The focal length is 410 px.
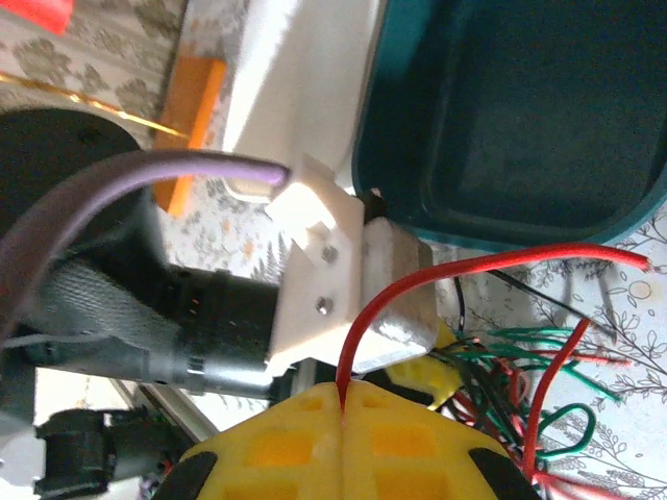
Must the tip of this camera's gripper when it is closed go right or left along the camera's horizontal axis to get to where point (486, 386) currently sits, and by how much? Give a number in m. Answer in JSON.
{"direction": "right", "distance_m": 0.068}

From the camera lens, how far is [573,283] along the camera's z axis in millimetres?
220

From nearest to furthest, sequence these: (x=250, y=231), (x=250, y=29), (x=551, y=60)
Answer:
1. (x=551, y=60)
2. (x=250, y=29)
3. (x=250, y=231)

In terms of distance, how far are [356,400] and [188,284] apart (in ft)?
0.385

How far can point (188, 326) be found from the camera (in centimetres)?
16.8

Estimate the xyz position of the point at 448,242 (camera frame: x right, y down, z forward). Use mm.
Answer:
(70, -5, 254)

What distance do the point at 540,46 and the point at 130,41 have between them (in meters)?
0.671

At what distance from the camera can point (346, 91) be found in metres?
0.359

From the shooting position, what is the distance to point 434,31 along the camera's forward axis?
275 millimetres

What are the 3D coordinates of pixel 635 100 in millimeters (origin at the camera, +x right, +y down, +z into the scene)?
(155, -77, 208)

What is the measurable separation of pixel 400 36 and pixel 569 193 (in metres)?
0.140

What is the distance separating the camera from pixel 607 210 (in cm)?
21.1

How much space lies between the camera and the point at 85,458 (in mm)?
403

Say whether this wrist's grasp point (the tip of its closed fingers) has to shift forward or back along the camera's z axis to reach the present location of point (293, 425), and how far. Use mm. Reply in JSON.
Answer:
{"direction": "back", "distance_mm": 22}

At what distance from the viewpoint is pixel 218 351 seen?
17.0 cm

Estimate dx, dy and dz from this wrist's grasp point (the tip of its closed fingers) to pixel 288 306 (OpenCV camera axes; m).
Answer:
(-0.019, -0.015, 0.056)

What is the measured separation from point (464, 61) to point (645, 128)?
123mm

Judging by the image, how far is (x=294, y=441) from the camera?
7.1 centimetres

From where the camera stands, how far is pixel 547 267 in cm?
23.0

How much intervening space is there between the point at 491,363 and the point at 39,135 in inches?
8.15

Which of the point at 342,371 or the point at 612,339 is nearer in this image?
the point at 342,371

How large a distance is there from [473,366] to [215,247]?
361 mm

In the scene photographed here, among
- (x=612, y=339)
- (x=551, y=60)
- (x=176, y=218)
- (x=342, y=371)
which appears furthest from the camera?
(x=176, y=218)

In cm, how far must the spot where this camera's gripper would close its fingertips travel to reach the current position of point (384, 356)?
4.1

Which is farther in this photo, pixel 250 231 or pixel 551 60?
pixel 250 231

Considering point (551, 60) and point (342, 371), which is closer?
point (342, 371)

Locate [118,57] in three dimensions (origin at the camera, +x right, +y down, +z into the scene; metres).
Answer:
(-0.360, -0.317, 0.664)
